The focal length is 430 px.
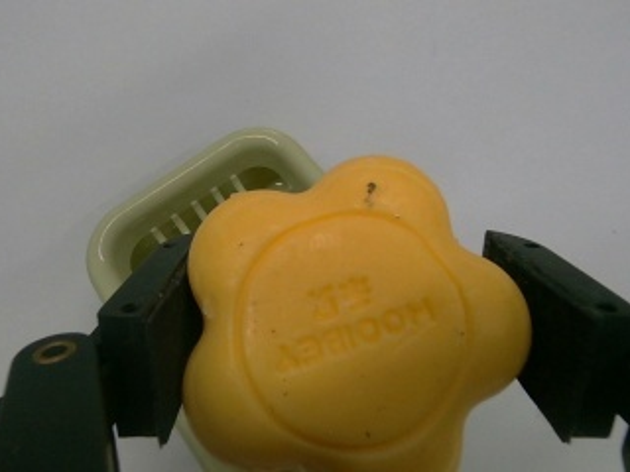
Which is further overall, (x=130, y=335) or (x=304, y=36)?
(x=304, y=36)

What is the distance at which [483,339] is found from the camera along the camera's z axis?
7.1 centimetres

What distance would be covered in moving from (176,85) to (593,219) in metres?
0.193

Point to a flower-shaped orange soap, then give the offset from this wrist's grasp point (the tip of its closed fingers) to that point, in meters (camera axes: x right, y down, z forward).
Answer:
[355,325], offset (0.001, 0.006, -0.048)

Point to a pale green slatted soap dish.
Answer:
(207, 197)

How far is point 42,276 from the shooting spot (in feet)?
0.554

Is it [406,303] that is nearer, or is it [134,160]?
[406,303]

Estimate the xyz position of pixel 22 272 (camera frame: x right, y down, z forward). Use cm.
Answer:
(-11.9, 1.5, 16.9)

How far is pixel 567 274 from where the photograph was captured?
3.11 inches

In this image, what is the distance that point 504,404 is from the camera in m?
0.158

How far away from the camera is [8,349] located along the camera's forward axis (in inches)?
6.29

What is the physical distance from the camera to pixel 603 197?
18.5 cm

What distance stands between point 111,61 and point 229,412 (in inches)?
7.74

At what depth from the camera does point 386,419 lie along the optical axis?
0.214 ft

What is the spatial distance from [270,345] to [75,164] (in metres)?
0.163

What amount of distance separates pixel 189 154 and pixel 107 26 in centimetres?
8.6

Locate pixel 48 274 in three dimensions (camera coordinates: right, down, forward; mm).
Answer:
(-109, 16, 169)

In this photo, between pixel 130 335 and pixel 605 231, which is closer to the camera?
pixel 130 335

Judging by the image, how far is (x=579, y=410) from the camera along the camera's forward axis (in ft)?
0.233
